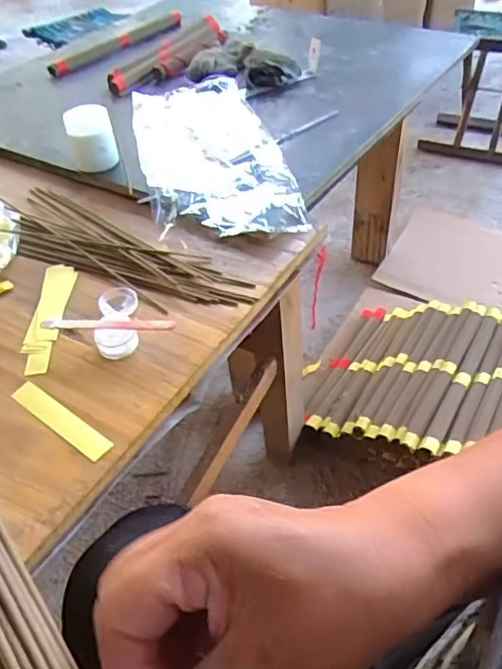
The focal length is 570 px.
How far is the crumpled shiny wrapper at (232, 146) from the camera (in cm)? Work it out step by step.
Edge pixels: (132, 92), (310, 229)
Physical size ≈ 29.7 cm
Size in the image = √((310 − 132)² + (229 − 92)²) = 225 px
Depth = focal length × physical size / size in the image = 570 × 29.7 / 225 = 75.2 cm
